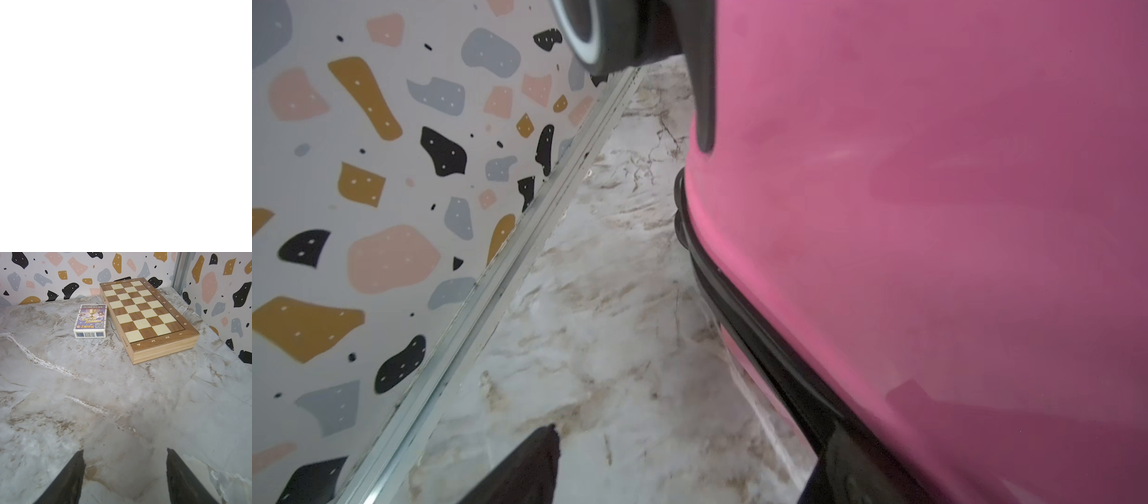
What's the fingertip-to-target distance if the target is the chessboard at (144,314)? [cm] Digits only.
24.2
